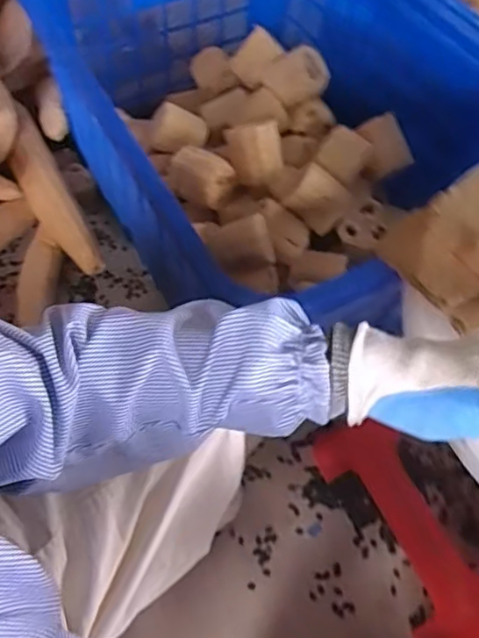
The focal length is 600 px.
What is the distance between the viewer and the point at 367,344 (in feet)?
1.194

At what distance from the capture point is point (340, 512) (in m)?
0.931

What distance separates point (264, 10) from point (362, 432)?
35.59 inches

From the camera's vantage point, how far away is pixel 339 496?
36.98 inches

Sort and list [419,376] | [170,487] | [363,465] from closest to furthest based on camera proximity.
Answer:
[419,376]
[170,487]
[363,465]

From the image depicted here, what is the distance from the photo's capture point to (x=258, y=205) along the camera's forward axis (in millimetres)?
999

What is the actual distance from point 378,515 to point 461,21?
77.9cm

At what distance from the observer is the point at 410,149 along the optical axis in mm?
1092

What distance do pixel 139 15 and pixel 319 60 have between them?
388 mm

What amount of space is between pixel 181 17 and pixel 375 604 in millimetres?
1119

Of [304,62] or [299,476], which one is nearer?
[299,476]

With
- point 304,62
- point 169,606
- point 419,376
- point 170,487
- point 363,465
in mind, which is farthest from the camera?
point 304,62

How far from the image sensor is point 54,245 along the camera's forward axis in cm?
113.0

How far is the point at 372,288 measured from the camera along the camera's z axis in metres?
0.690

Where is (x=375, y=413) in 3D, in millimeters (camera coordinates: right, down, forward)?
(79, 57, 373)

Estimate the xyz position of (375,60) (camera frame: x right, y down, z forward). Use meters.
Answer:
(0.255, -0.497, 1.189)

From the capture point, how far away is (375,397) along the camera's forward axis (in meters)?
0.360

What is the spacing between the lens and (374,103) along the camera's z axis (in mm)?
1178

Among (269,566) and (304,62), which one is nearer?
(269,566)

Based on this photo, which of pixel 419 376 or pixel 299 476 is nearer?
pixel 419 376

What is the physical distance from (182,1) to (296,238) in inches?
23.07

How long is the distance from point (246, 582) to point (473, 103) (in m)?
0.810

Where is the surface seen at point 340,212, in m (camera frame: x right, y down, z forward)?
(0.156, -0.168, 0.980)
